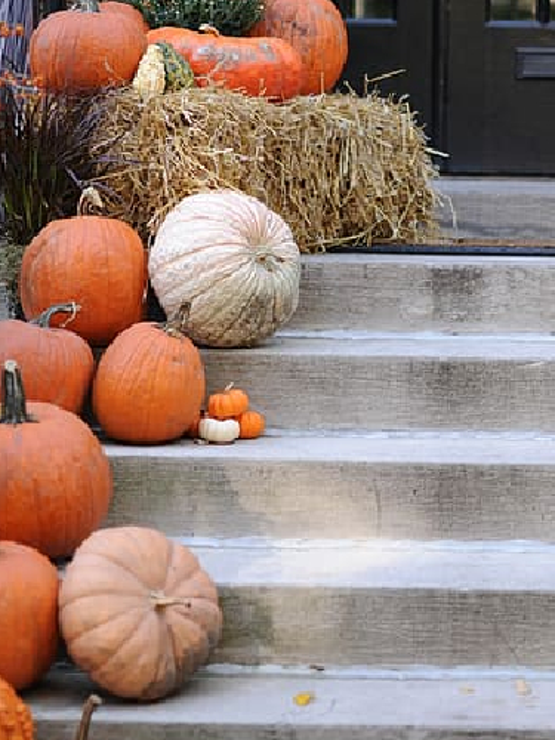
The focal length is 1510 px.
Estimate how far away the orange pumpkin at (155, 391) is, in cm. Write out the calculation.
Edges: (148, 321), (148, 445)
True size ≈ 29.0 cm
Size in the image = 445 - 321 = 124 px
Depth = focal length · true size / size in the image = 1510 · 29.0 / 124 = 353.1 cm
